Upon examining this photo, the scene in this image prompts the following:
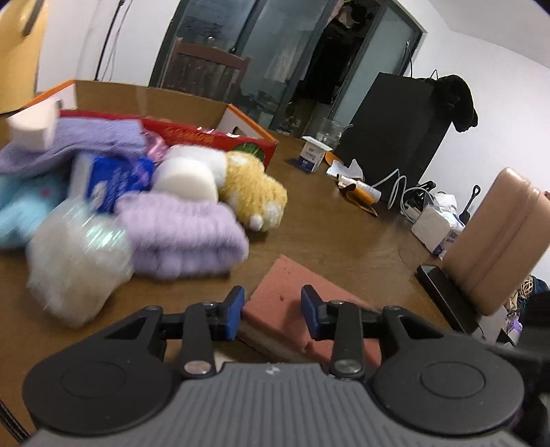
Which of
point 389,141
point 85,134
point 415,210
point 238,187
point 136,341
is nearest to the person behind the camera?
point 136,341

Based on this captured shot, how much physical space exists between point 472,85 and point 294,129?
90.44 inches

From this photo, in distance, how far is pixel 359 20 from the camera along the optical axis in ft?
7.188

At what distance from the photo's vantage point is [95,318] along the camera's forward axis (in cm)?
12.0

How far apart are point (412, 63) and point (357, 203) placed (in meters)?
2.808

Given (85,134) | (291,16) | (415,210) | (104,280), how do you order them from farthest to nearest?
(291,16) → (415,210) → (85,134) → (104,280)

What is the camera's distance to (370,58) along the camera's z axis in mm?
2033

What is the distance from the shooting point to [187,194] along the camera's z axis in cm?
19.8

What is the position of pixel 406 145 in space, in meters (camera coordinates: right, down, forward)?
(0.306, -0.195, 0.516)

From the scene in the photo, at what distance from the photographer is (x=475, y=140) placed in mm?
1848

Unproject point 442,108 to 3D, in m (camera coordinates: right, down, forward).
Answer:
(0.397, -0.287, 0.460)

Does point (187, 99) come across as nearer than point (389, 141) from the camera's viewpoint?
Yes

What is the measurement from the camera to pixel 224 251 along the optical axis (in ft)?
0.618

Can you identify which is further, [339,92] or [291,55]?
[339,92]

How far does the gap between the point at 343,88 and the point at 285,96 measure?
0.633m

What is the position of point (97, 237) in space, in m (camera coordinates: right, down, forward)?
(-0.091, 0.004, 0.109)

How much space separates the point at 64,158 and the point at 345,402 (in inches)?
7.88

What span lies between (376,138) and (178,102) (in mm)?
483

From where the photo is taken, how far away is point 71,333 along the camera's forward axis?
0.341ft

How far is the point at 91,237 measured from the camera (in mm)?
105

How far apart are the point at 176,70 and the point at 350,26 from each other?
248.7 cm

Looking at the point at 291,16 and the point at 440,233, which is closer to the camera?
the point at 440,233

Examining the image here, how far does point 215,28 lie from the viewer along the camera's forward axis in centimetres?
149.4
